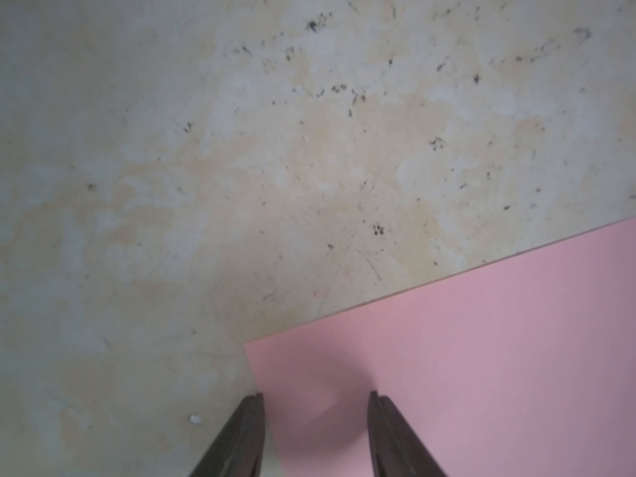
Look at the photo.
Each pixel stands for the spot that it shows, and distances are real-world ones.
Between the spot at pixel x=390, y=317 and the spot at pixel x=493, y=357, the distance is 40mm.
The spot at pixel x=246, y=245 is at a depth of 86mm.
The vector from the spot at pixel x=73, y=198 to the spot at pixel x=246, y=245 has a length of 54mm.
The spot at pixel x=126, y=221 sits 82mm from the camera.
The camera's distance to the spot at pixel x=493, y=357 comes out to 95mm.
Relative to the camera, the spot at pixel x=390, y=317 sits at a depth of 90mm.
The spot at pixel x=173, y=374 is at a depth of 85mm.
